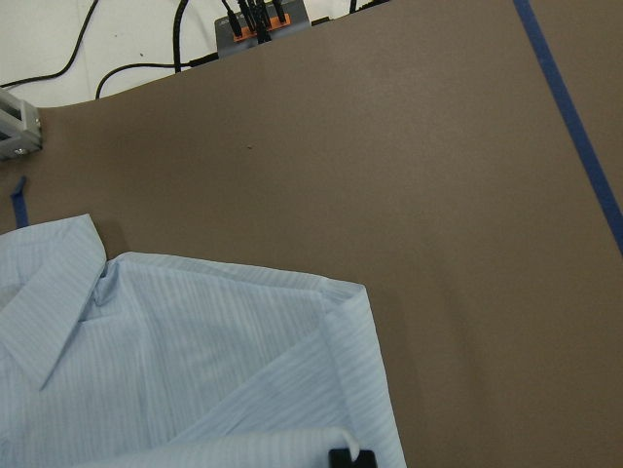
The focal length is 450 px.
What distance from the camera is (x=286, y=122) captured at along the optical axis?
1.081ft

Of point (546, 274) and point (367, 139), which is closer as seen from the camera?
point (546, 274)

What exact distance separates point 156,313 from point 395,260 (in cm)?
16.7

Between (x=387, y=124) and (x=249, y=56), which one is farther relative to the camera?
(x=249, y=56)

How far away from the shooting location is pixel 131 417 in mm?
297

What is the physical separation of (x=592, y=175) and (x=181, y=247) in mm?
278

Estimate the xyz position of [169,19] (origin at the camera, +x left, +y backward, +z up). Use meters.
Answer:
(0.156, -0.492, 0.233)

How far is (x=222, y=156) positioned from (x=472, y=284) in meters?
0.195

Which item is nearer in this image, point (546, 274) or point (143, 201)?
point (546, 274)

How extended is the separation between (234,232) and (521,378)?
0.205m

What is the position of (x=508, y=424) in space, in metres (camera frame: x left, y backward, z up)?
(-0.115, -0.263, -0.112)

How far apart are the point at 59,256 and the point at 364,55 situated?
0.265 meters

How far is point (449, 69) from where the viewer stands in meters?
0.320

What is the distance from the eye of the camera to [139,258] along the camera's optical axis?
31.9cm

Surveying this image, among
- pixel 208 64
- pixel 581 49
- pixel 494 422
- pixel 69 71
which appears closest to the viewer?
pixel 494 422

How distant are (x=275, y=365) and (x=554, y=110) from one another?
0.250 metres

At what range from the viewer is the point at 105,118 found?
1.157 ft

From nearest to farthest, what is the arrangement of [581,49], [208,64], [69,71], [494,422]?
1. [494,422]
2. [581,49]
3. [208,64]
4. [69,71]

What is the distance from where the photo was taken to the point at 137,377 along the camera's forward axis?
302 millimetres

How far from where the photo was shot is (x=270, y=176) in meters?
0.322

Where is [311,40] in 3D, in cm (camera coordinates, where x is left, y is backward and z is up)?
(0.1, -34.2, 14.6)

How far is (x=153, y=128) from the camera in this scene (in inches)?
13.58

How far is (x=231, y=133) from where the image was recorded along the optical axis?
1.096 feet
